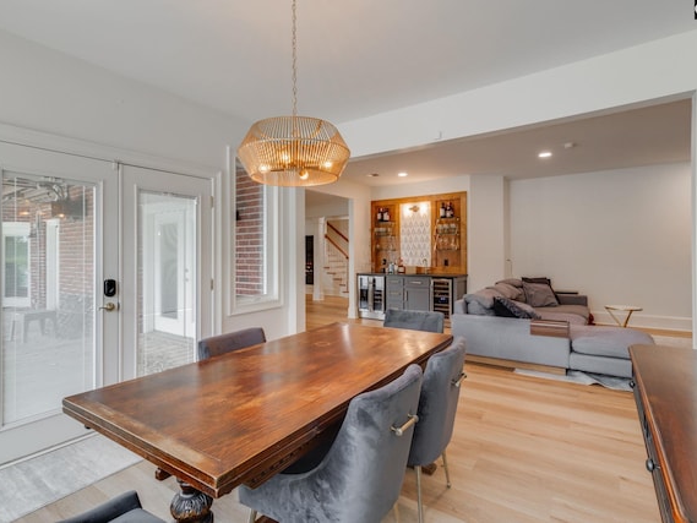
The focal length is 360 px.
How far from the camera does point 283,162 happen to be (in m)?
1.95

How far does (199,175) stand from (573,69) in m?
3.23

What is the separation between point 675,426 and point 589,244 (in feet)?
22.2

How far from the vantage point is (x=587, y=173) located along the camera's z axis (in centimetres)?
659

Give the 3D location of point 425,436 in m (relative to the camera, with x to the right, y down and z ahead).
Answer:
(0.35, 0.79, 1.65)

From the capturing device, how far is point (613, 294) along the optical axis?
6496 millimetres

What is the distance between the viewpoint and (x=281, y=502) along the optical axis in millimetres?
1258

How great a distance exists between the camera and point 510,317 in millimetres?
4191

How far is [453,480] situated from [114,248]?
285cm

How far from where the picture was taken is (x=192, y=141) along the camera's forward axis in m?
3.30

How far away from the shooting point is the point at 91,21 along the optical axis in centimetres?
216

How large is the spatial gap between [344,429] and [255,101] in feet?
10.2

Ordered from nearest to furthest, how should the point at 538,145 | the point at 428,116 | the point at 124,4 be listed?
the point at 124,4 < the point at 428,116 < the point at 538,145

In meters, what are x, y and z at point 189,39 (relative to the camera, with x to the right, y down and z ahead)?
(-1.06, -1.47, 2.37)

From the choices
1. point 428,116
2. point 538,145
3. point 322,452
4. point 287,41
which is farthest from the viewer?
point 538,145

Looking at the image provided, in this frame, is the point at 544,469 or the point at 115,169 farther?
the point at 115,169

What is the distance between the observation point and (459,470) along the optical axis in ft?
7.20

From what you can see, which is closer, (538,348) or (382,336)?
(382,336)

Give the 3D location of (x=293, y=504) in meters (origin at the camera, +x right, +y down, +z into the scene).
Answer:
(-0.19, 0.84, 1.24)

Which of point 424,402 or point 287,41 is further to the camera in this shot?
point 287,41

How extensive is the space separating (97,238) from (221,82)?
1575 mm

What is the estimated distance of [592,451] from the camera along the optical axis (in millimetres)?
2422

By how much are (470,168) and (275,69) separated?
432 cm
